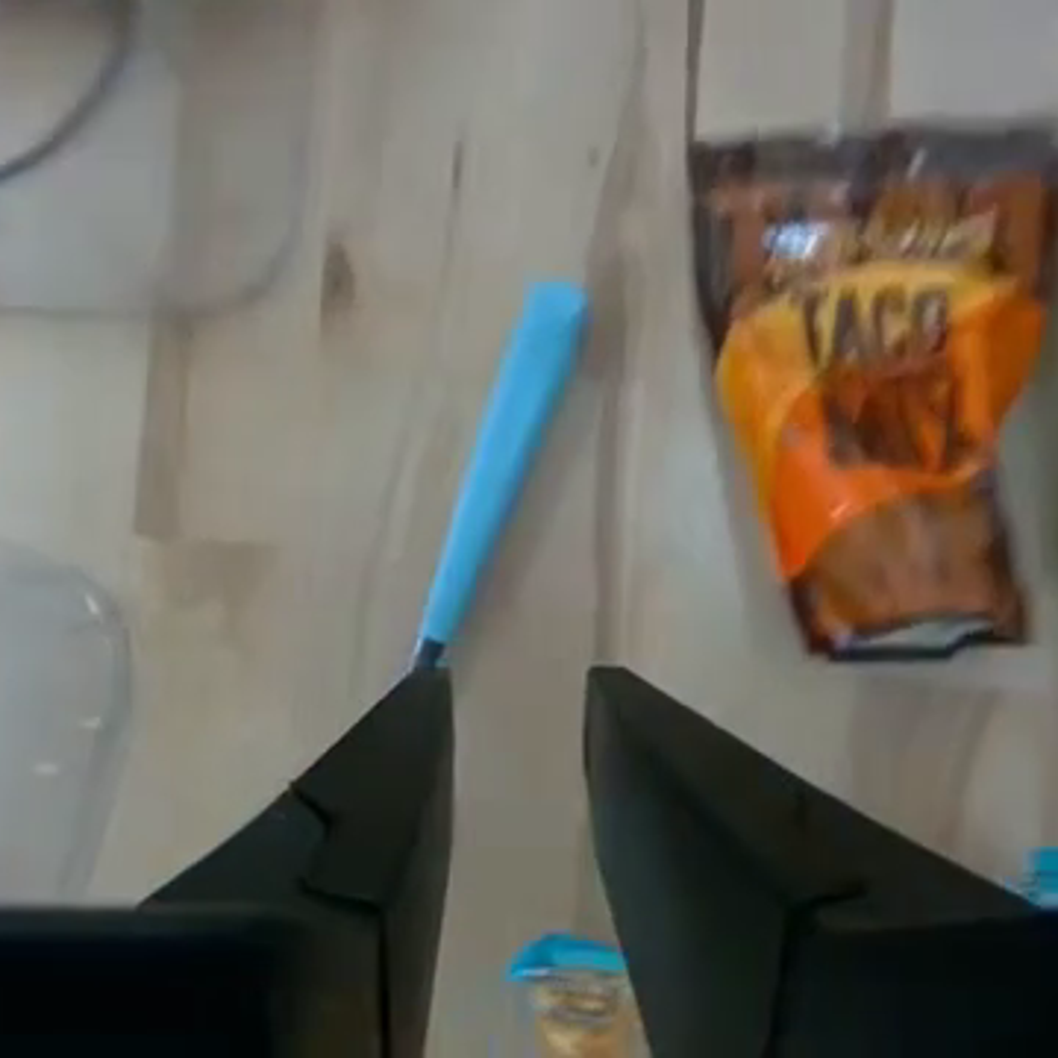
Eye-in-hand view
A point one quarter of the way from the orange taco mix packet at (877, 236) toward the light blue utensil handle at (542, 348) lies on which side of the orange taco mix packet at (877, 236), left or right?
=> left
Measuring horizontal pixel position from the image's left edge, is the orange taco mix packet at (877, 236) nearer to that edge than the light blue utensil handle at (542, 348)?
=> no
